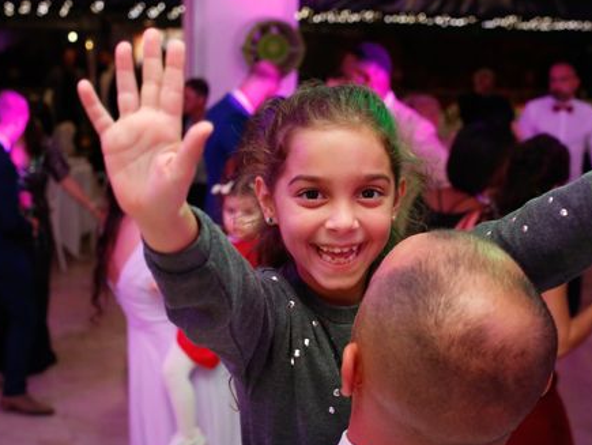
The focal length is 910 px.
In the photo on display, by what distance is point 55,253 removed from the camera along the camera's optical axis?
7.19 metres

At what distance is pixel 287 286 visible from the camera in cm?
128

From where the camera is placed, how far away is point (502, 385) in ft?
2.79

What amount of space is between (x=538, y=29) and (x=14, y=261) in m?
13.4

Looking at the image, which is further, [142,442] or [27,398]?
[27,398]

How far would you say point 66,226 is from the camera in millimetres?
7285

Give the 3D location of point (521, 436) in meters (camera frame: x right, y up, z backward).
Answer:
(0.56, -0.53, -2.27)

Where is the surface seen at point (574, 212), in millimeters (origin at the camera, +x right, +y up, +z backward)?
(379, 13, -1244)

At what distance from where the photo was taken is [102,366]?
4.83 metres

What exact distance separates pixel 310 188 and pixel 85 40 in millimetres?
11035

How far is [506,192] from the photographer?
2.56 m

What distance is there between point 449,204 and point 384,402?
82.5 inches

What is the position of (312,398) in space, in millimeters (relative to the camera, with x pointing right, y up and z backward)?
(22, -233, -1217)

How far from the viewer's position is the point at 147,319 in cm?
268

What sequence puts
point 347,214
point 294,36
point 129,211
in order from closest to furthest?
1. point 129,211
2. point 347,214
3. point 294,36

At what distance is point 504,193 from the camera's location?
2564 mm

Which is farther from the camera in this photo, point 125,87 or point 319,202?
point 319,202

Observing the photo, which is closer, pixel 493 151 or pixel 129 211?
pixel 129 211

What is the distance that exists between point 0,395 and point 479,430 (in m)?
3.92

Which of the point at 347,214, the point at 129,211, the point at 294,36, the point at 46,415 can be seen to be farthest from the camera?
the point at 294,36

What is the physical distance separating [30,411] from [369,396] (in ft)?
11.6

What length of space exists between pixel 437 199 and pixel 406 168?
165cm

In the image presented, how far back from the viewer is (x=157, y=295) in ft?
8.54
